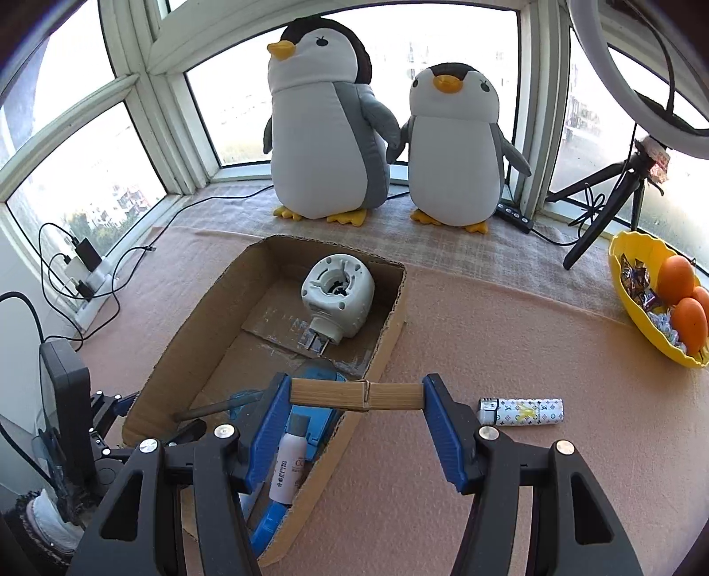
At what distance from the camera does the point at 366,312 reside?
0.741 ft

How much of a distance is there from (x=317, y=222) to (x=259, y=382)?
239mm

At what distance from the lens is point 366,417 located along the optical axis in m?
0.209

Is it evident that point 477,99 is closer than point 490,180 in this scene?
Yes

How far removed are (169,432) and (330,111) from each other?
387 mm

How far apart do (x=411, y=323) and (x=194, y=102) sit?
64.6cm

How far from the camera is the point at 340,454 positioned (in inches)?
7.20

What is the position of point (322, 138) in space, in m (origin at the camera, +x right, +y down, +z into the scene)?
(-0.040, -0.205, 0.283)

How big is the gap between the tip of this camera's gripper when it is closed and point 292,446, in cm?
8.6

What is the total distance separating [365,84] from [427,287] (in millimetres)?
265

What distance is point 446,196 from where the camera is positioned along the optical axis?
0.295 m

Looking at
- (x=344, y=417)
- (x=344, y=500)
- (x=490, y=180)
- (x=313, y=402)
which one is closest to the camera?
(x=313, y=402)

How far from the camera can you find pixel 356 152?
29.6 centimetres

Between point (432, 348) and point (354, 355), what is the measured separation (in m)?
0.070

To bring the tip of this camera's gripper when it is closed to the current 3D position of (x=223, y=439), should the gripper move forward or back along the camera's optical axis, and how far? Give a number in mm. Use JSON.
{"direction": "back", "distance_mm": 62}

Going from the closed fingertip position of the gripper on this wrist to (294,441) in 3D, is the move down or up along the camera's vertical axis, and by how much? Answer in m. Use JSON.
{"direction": "down", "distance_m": 0.057}

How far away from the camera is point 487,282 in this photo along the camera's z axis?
267mm

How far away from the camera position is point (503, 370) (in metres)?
0.212

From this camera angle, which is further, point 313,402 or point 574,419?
point 574,419

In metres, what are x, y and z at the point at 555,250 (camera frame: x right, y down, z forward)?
(0.263, -0.076, 0.284)

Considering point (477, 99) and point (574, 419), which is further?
point (477, 99)

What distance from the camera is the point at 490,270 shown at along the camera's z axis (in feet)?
0.928

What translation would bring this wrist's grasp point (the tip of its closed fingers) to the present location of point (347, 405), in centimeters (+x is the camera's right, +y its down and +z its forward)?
(-0.4, 0.4, -2.1)

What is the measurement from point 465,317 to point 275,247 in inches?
8.07

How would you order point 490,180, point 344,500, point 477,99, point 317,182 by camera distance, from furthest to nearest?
point 317,182
point 490,180
point 477,99
point 344,500

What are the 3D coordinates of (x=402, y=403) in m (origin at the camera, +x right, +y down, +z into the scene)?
(0.019, 0.040, 0.108)

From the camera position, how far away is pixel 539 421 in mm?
171
